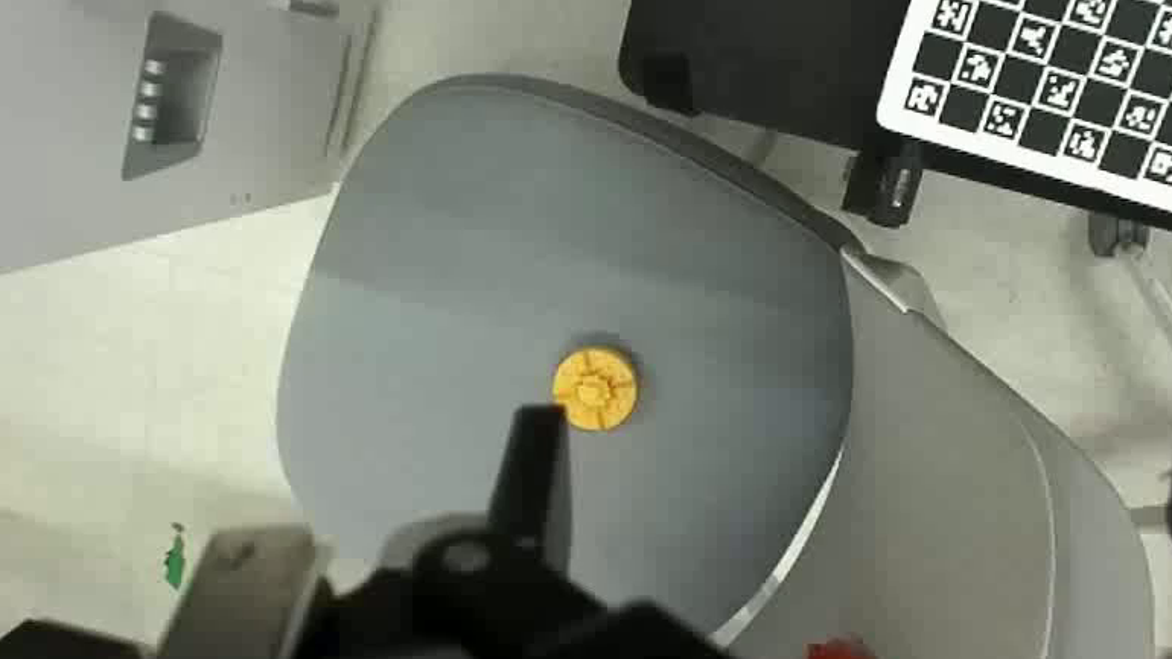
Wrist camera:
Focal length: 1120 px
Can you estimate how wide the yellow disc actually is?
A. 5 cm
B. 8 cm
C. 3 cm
B. 8 cm
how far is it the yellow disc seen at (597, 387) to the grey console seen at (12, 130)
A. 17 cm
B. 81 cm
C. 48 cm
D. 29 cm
C. 48 cm
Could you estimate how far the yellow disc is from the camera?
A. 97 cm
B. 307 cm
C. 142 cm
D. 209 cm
A. 97 cm
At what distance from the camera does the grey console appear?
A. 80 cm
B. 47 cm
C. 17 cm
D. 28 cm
A. 80 cm
